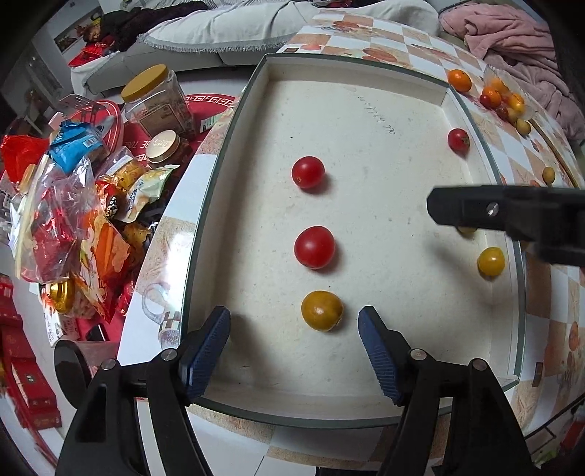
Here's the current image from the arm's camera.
- the shallow white tray @ x=365, y=117 distance from viewpoint: 0.173 m
- relative depth the red tomato @ x=458, y=140 wrt the yellow-brown tomato @ x=322, y=311: 0.039 m
- point x=237, y=294 depth: 0.132 m
